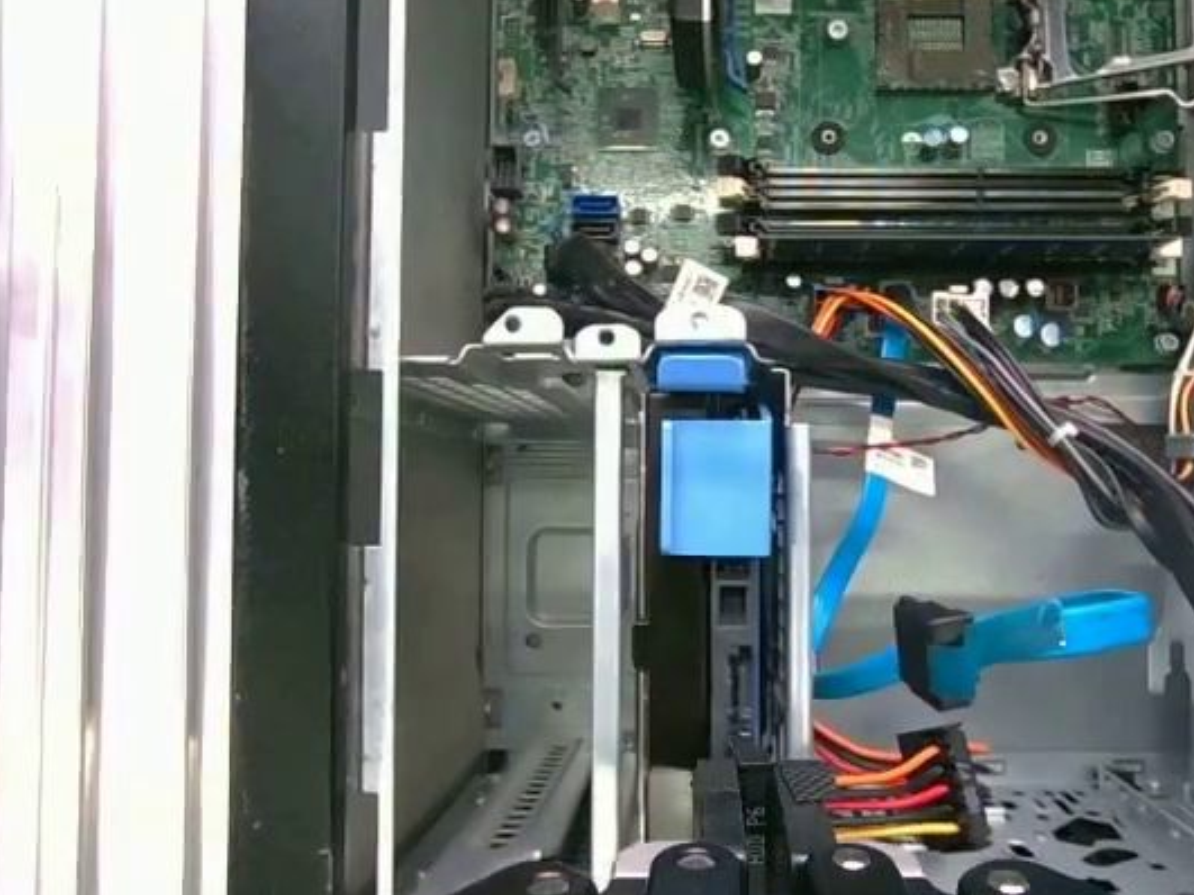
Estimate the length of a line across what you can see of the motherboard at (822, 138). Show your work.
Physical span ≈ 24.1 cm
Edges: (495, 138), (1177, 138)
Apparent span = 1177 - 495 = 682 px
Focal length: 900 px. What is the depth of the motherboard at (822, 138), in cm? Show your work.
Distance = focal length × physical span / apparent span = 900 × 24.1 / 682 = 31.8 cm
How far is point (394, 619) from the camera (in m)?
0.162
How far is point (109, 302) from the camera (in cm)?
15.7
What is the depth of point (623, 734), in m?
0.175
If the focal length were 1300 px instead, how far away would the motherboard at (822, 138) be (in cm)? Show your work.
Distance = focal length × physical span / apparent span = 1300 × 24.1 / 682 = 45.9 cm
